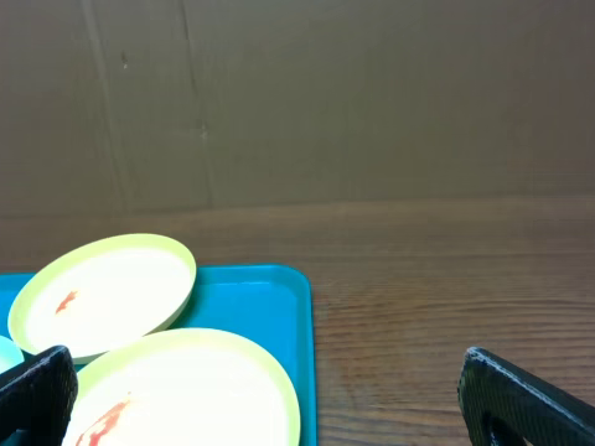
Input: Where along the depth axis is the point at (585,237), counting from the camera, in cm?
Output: Maybe 49.4 cm.
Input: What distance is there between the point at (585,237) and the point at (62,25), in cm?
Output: I get 73.5 cm.
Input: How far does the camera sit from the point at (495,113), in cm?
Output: About 57.5 cm.
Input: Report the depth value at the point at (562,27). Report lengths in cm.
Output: I'd estimate 52.7 cm.
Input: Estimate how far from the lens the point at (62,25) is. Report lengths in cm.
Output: Looks like 54.2 cm.
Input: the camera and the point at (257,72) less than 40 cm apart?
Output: No.
